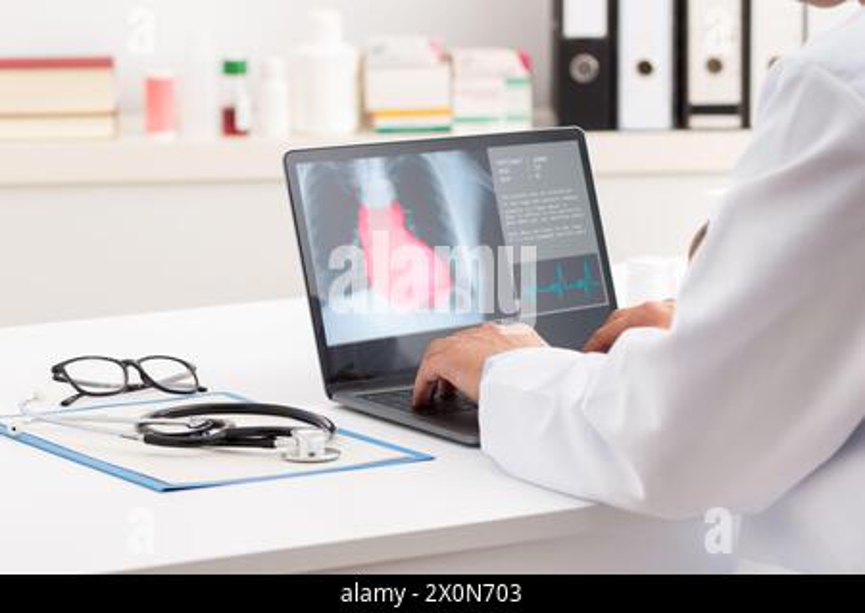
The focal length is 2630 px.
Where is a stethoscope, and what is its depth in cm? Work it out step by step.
Pixel: (208, 429)
Edges: (12, 425), (335, 433)
Size in pixels = sqrt((335 - 12)^2 + (433 - 425)^2) = 323 px
Actual size ≈ 29.7 cm
Depth = focal length * actual size / size in pixels = 2630 * 29.7 / 323 = 241.8 cm
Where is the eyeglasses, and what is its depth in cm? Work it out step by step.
Pixel: (120, 381)
Edges: (52, 377), (197, 375)
Size in pixels = sqrt((197 - 52)^2 + (377 - 375)^2) = 145 px
Actual size ≈ 15.0 cm
Depth = focal length * actual size / size in pixels = 2630 * 15.0 / 145 = 272.1 cm
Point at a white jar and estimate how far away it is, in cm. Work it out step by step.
Pixel: (325, 79)
Edges: (325, 10), (325, 135)
Size in pixels = 135 - 10 = 125 px
Actual size ≈ 20.1 cm
Depth = focal length * actual size / size in pixels = 2630 * 20.1 / 125 = 422.9 cm
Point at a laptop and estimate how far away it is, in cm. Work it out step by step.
Pixel: (443, 256)
Edges: (312, 310), (596, 198)
Size in pixels = sqrt((596 - 312)^2 + (310 - 198)^2) = 305 px
Actual size ≈ 31.1 cm
Depth = focal length * actual size / size in pixels = 2630 * 31.1 / 305 = 268.2 cm
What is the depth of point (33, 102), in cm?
413.7
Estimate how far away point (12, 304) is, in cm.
415.8
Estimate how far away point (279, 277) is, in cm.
422.5
